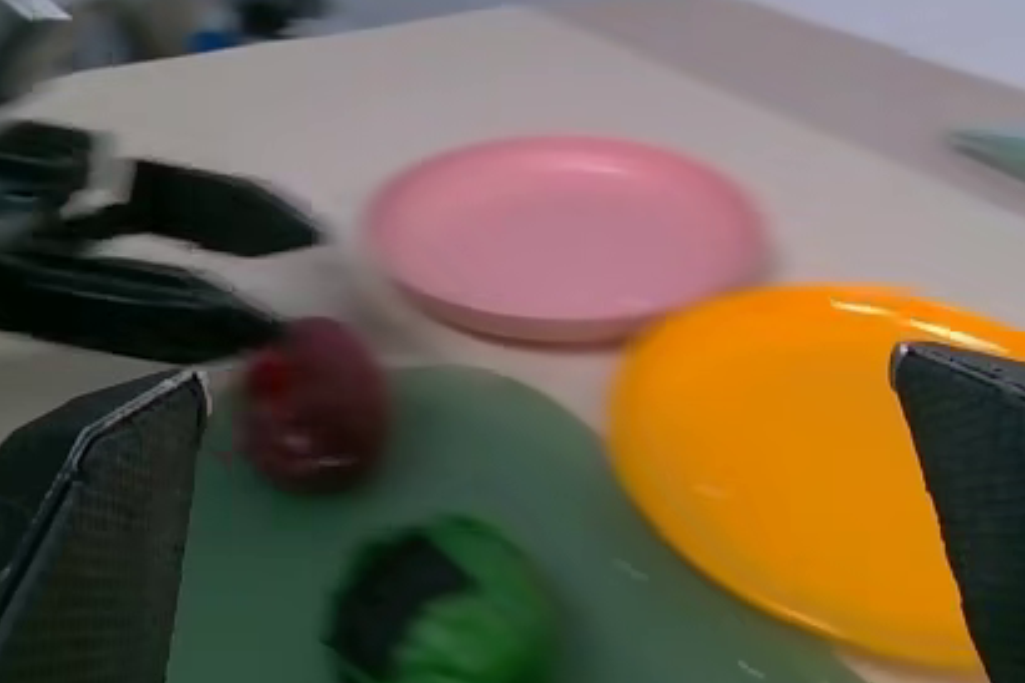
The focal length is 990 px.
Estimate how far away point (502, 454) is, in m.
0.357
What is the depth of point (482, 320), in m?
0.416
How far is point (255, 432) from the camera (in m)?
0.323
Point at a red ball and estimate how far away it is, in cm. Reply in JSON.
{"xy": [315, 402], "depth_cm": 31.8}
